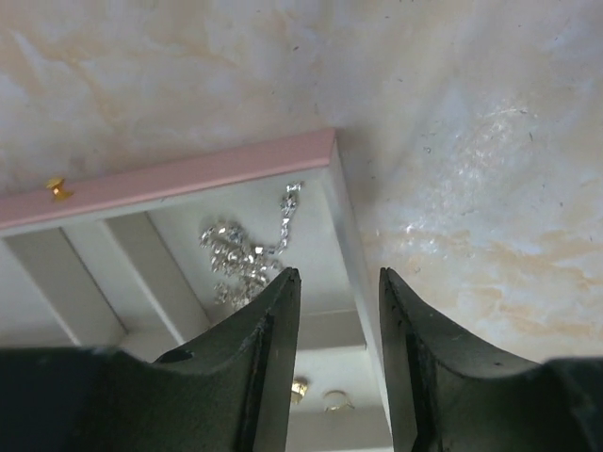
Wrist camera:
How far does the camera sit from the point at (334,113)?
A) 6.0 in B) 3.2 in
A
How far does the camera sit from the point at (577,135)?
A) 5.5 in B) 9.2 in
A
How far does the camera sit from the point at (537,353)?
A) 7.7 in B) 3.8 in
A
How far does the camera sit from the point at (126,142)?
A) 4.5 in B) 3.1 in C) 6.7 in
C
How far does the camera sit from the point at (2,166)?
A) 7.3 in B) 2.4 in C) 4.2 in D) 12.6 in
A
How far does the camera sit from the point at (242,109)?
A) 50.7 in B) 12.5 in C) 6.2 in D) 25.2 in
C
